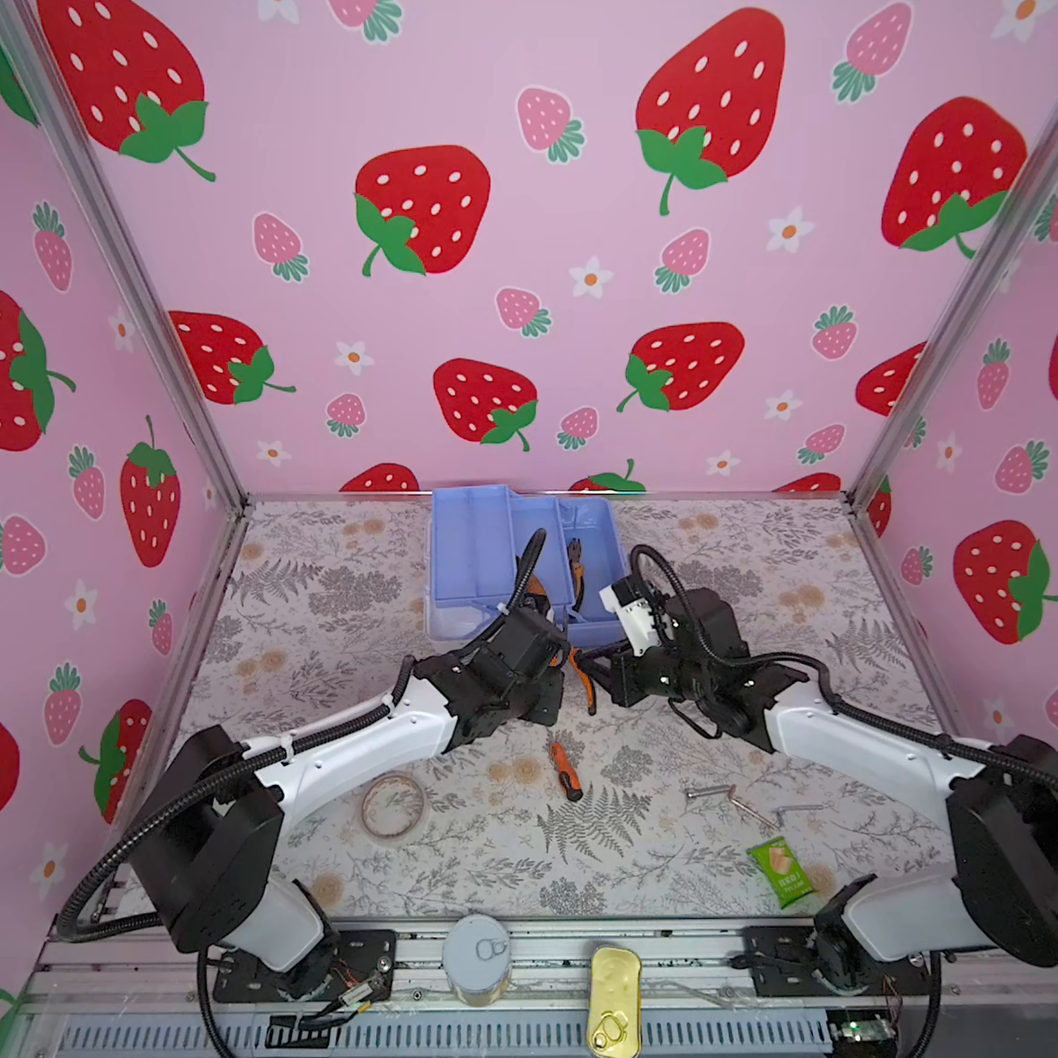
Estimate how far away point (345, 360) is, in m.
1.065
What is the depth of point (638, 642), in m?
0.773
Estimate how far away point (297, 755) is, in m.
0.480
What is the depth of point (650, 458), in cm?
121.1
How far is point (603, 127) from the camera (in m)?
0.811
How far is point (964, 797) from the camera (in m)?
0.448
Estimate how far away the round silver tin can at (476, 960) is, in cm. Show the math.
Actual size ≈ 7.2 cm
Opposite edges: (443, 960), (509, 960)
Size in the image = 509 − 443 = 66 px
Focal length ≈ 660 px
Distance from the camera = focal length × actual size / size in the image = 660 × 7.2 / 66 = 72.0 cm
